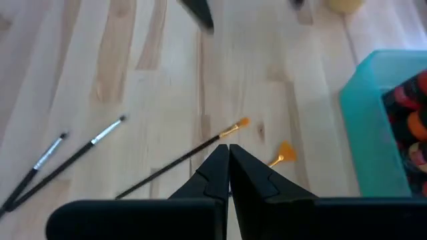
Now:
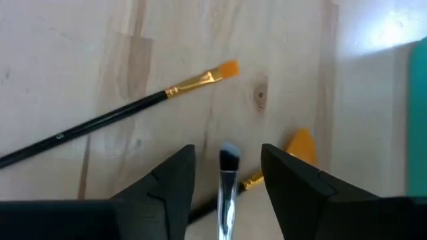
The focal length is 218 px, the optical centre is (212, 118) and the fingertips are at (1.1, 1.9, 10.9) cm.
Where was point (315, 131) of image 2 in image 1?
[292, 141]
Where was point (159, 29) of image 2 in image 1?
[211, 109]
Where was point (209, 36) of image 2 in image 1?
[233, 106]
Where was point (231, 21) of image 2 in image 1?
[241, 100]
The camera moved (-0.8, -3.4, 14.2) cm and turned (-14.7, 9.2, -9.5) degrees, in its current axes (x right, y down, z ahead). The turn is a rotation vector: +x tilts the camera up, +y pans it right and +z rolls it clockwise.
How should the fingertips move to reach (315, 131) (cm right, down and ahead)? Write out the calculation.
Same point in image 1: (292, 141)
Lens distortion: small
Without the rotation = (292, 141) rotated by (14.7, -9.2, 9.5) degrees = (254, 95)
Shift in x = 254 - 315 = -61 px
Pixels from centre = 254 - 212 = 42 px
Depth = (focal length * move right - pixels from centre * move ahead) / shift = (218 * (-0.8) - 42 * 14.2) / (-61) = (-174.4 - 596.4) / (-61) = -770.8 / (-61) = 12.6 cm
Right of the camera = (x - centre x) * depth / focal length = (315 - 212) * 12.6 / 218 = 6.0 cm
Down from the camera = (y - centre y) * depth / focal length = (131 - 118) * 12.6 / 218 = 0.8 cm
From the fingertips = (right, down, depth) - fingertips = (6.0, 0.8, 12.6) - (1.1, 1.9, 10.9) = (4.9, -1.1, 1.7) cm
Would the fingertips close on that exact spot? no
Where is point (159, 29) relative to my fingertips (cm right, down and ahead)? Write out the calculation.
Same point in image 1: (211, 109)
Lens distortion: small
Without the rotation = (211, 109) rotated by (14.7, -9.2, 9.5) degrees = (181, 48)
Shift in x = 181 - 159 = 22 px
Pixels from centre = 181 - 212 = -31 px
Depth = (focal length * move right - pixels from centre * move ahead) / shift = (218 * (-0.8) - (-31) * 14.2) / 22 = (-174.4 - (-440.2)) / 22 = 265.8 / 22 = 12.1 cm
Right of the camera = (x - centre x) * depth / focal length = (159 - 212) * 12.1 / 218 = -2.9 cm
Down from the camera = (y - centre y) * depth / focal length = (29 - 118) * 12.1 / 218 = -4.9 cm
From the fingertips = (right, down, depth) - fingertips = (-2.9, -4.9, 12.1) - (1.1, 1.9, 10.9) = (-4.0, -6.8, 1.2) cm
Would the fingertips close on that exact spot? no
